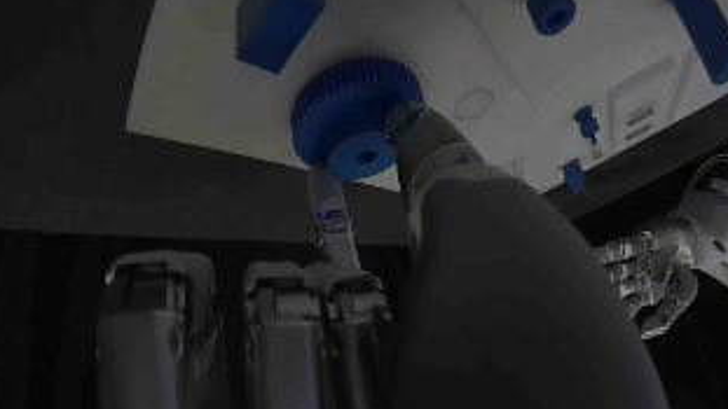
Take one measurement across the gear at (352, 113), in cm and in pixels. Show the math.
True span ≈ 4.9 cm
Edge pixels: (327, 168), (379, 56)
Apparent span = √((379 - 327)² + (168 - 56)²) = 123 px
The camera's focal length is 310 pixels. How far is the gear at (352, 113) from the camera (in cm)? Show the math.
Depth = focal length · true span / apparent span = 310 · 4.9 / 123 = 12.3 cm
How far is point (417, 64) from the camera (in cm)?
12.6
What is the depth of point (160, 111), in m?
0.099
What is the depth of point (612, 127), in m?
0.227
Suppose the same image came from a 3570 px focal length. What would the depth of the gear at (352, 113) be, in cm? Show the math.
Depth = focal length · true span / apparent span = 3570 · 4.9 / 123 = 142.2 cm
